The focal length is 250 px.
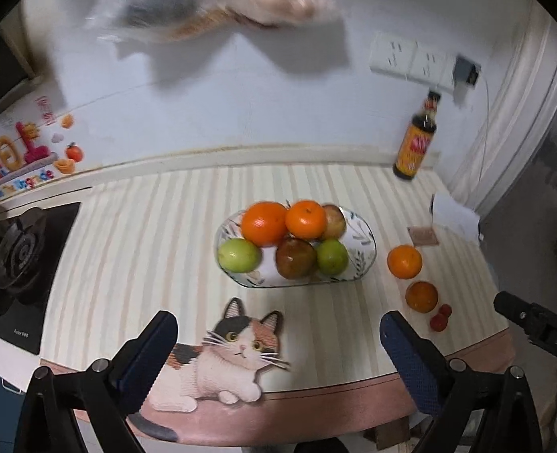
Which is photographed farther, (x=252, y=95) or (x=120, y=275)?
(x=252, y=95)

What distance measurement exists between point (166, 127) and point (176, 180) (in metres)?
0.130

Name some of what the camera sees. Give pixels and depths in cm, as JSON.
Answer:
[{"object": "striped counter", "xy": [135, 249], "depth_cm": 42.4}, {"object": "darker orange fruit", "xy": [422, 297], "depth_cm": 33.8}]

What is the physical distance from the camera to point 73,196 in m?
0.509

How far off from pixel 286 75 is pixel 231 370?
520 mm

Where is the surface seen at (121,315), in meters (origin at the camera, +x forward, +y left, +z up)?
(0.342, 0.272, -0.149)

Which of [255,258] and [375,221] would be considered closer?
[255,258]

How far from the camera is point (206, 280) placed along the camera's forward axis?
1.293 ft

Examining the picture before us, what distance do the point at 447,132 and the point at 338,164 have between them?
335 mm

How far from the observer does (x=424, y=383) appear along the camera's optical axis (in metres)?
0.061

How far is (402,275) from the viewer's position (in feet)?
1.258

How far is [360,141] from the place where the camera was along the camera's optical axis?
55.9 centimetres

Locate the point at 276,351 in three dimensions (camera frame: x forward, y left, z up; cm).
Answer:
(32.8, 0.3, -18.2)

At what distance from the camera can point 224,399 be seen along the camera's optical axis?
0.278m

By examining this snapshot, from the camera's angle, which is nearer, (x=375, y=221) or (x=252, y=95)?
(x=252, y=95)

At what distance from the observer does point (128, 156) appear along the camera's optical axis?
514 millimetres

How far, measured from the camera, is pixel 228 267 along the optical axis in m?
0.362

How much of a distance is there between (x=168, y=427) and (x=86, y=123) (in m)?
0.629
